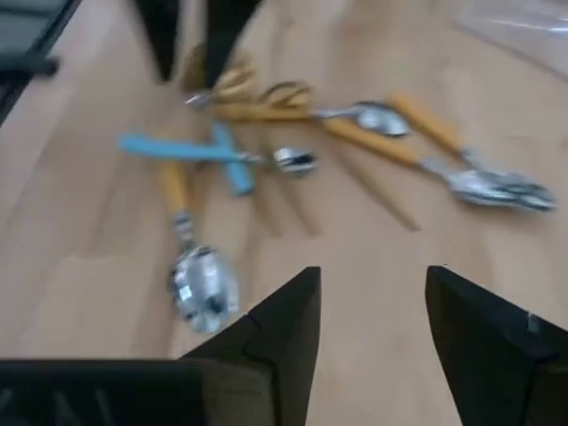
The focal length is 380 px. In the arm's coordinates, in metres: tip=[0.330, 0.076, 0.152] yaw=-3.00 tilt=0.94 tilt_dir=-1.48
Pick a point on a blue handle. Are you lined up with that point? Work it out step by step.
Blue handle: pixel (166, 149)
Where the gripper would land if it went straight down: (337, 382)
Error right in the picture ≈ -0.137 m
Error up in the picture ≈ 0.164 m
Picture right, in the arm's axes = (cos(yaw), sin(yaw)) = (cos(-3.00), sin(-3.00)) = (-0.990, -0.141)
Picture up, in the arm's axes = (-sin(yaw), cos(yaw)) = (0.141, -0.990)
Move = error right · picture right + error up · picture up = -0.137 · (-0.990, -0.141) + 0.164 · (0.141, -0.990) = (0.159, -0.143) m
Goal = tip + move = (0.330, 0.076) + (0.159, -0.143) = (0.489, -0.067) m
Length of the move = √(0.159² + (-0.143)²) = 0.214 m
Lined up (within 0.02 m)? 0.214 ≥ 0.02, so no
